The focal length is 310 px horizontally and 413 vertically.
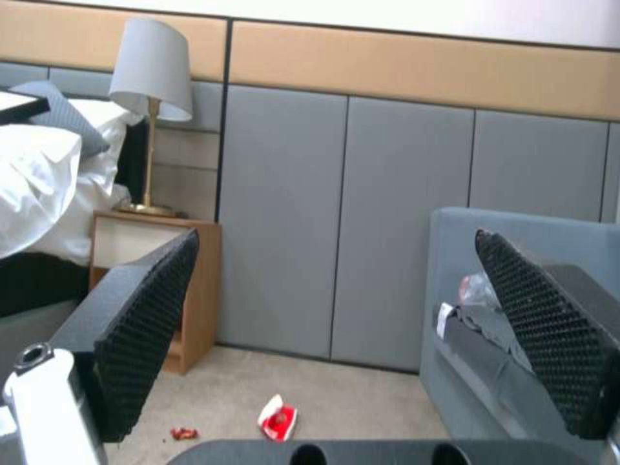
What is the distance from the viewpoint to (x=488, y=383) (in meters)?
0.752

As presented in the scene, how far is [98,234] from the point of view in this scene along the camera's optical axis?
117.7 centimetres

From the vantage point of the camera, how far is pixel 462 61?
1388mm

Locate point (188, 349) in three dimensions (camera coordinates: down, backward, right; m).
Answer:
(0.340, -1.208, -0.476)

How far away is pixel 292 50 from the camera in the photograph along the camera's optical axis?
4.689 feet

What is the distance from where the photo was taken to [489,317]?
34.94 inches

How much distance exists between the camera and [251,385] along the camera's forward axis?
117.3 cm

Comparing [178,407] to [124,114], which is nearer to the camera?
[178,407]

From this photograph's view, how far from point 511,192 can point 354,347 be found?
2.844ft

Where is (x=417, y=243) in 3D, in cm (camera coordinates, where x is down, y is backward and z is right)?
(3.9, -141.0, 47.5)

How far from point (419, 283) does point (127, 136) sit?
1421 millimetres

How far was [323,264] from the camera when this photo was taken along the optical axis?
1.441 meters

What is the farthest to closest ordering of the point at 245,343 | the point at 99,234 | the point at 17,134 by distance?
the point at 245,343 → the point at 99,234 → the point at 17,134

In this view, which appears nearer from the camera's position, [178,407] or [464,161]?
[178,407]

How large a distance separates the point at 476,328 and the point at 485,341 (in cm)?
5.4

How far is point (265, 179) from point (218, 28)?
1.864 feet

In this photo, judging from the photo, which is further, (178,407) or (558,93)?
(558,93)

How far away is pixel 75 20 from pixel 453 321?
188.7 cm

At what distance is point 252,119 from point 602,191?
5.109ft

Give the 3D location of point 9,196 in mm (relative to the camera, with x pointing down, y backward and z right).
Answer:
(-72, -841, -817)

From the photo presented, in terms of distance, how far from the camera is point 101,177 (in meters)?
1.207

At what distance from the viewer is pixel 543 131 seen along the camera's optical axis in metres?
1.368

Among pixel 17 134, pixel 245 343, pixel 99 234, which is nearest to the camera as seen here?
pixel 17 134
